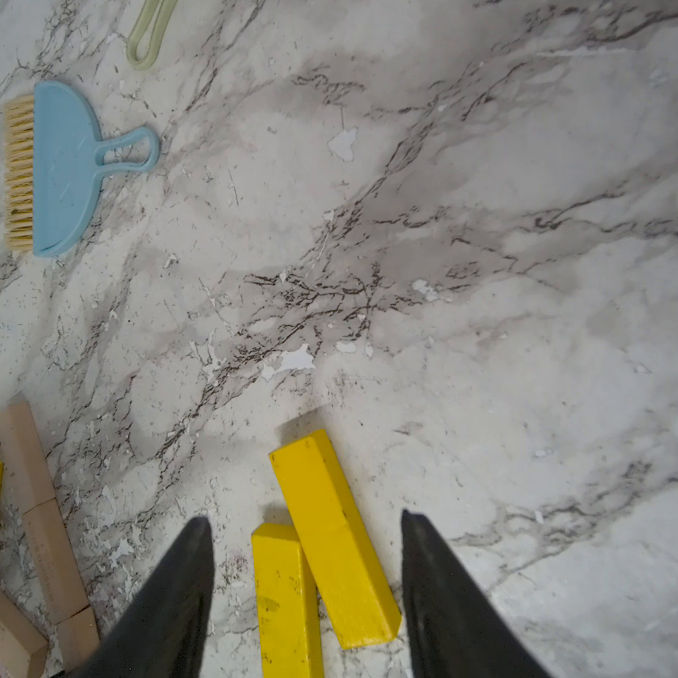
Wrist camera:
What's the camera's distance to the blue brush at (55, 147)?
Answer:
302 millimetres or so.
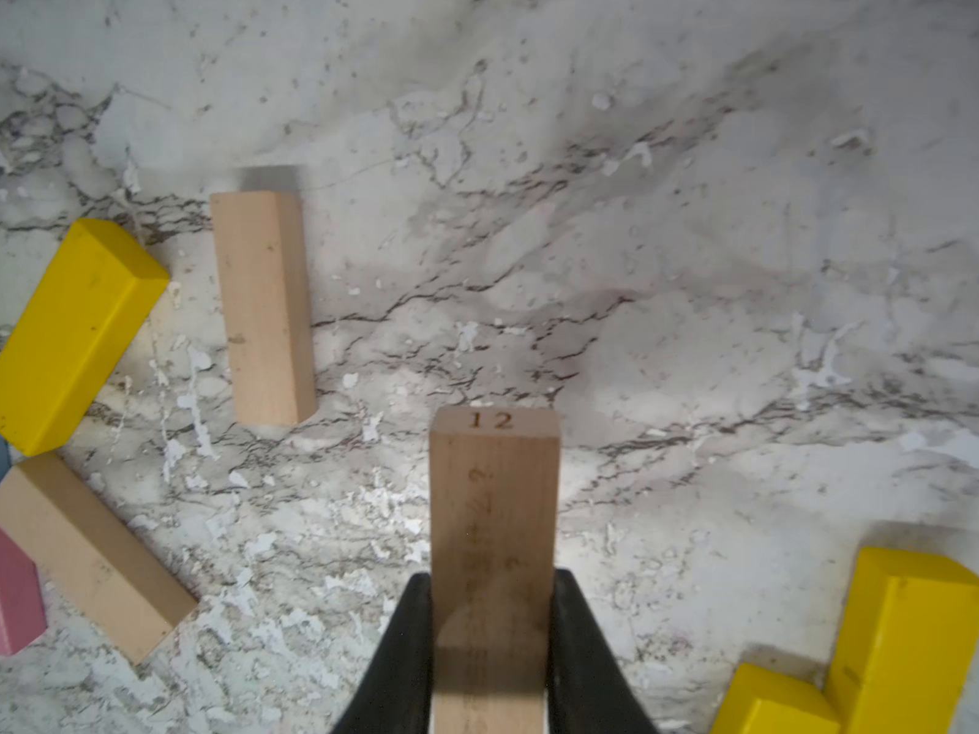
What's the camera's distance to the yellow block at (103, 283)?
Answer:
146 millimetres or so.
